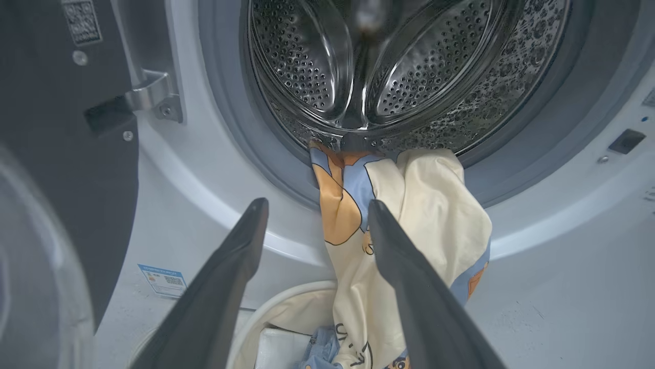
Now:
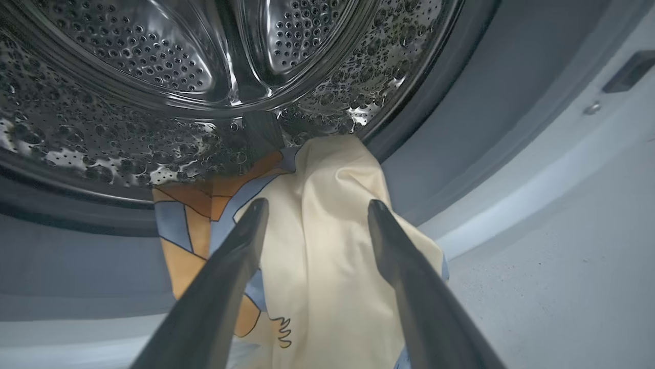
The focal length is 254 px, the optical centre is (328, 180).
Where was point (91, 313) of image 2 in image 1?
[281, 184]
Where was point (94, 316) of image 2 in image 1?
[281, 187]
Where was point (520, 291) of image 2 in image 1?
out of view
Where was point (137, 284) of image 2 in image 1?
[305, 182]
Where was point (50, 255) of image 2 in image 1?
[276, 142]
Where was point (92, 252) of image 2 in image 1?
[289, 154]
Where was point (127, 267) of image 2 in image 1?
[301, 172]
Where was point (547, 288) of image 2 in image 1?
out of view
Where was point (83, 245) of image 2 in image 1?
[286, 148]
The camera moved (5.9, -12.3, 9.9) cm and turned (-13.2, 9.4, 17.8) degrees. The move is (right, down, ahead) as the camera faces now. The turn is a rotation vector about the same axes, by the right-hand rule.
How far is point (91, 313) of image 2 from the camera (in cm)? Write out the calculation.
Same point in image 1: (281, 184)
Lens distortion: too large to triangulate
Estimated depth ≈ 16.1 cm
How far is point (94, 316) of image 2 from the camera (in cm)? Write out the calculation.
Same point in image 1: (281, 187)
Lens distortion: too large to triangulate
Estimated depth ≈ 16.3 cm
